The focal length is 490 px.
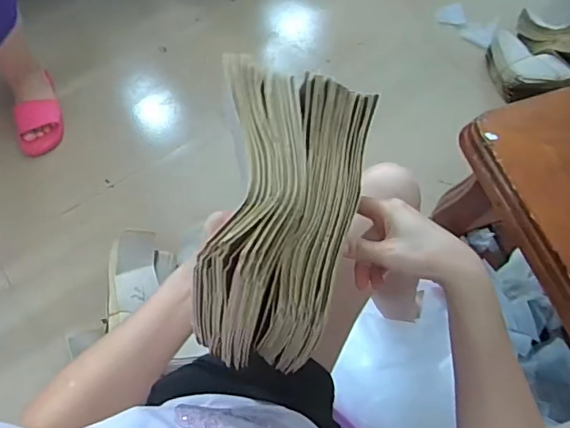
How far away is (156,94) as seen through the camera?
4.092 ft

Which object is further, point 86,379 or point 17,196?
point 17,196

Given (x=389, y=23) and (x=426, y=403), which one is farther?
(x=389, y=23)

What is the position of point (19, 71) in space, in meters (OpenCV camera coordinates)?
(-0.623, -0.334, 1.144)

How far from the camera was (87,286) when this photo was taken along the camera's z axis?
1.00 metres

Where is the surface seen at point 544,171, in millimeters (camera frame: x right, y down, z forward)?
(344, -57, 647)

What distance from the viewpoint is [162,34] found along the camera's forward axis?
136.4 centimetres

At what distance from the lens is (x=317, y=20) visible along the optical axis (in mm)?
1419

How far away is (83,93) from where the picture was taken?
4.092 feet

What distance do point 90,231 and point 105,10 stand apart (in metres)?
0.69

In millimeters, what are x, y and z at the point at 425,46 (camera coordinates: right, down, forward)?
(409, -486, 1417)

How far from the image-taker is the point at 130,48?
1336mm

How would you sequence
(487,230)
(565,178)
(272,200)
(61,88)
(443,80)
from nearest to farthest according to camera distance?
(272,200) < (565,178) < (487,230) < (61,88) < (443,80)

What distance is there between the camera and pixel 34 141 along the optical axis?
1.14 m

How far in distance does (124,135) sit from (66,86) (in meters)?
0.23

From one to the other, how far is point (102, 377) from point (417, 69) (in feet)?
4.21

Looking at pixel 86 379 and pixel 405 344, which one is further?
pixel 405 344

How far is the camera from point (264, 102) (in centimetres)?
44.7

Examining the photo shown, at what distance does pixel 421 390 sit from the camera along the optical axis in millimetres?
773

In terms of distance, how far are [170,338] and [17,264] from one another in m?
0.72

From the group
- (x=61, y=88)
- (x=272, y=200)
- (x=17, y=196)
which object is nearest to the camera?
(x=272, y=200)

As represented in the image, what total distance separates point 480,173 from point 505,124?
0.249 ft

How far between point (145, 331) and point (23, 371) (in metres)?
0.65
